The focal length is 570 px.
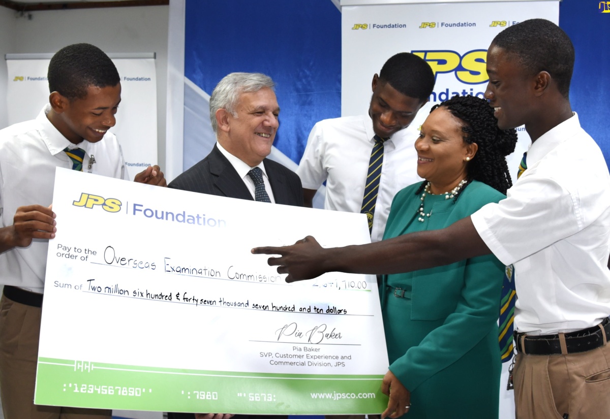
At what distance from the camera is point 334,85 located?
4.79 m

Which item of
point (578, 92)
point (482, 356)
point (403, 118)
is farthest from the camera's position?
point (578, 92)

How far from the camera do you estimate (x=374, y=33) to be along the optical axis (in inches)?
158

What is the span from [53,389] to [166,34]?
4746 millimetres

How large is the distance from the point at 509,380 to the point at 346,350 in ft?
2.06

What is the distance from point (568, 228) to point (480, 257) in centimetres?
42

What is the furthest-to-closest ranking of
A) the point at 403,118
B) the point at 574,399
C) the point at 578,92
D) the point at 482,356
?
the point at 578,92, the point at 403,118, the point at 482,356, the point at 574,399

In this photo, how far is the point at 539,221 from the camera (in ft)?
5.77

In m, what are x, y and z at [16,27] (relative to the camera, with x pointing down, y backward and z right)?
(-1.97, -6.11, -3.12)

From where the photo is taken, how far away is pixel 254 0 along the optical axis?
4.85m

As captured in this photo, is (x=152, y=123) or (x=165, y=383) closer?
(x=165, y=383)

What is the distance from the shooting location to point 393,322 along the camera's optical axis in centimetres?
225

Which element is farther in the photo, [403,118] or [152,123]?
[152,123]

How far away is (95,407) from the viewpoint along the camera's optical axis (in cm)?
178

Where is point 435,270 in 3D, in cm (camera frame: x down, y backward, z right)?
(24, -216, 50)

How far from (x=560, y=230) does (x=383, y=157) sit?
1.56 m

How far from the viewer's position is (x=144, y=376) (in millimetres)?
1861

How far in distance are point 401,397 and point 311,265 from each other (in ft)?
1.93

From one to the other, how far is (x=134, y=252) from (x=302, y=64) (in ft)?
10.4

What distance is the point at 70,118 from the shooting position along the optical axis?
2.30 m

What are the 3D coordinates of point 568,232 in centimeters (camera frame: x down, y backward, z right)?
(7, -176, 82)

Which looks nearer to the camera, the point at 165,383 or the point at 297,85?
the point at 165,383

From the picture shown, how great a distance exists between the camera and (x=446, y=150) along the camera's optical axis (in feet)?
7.41
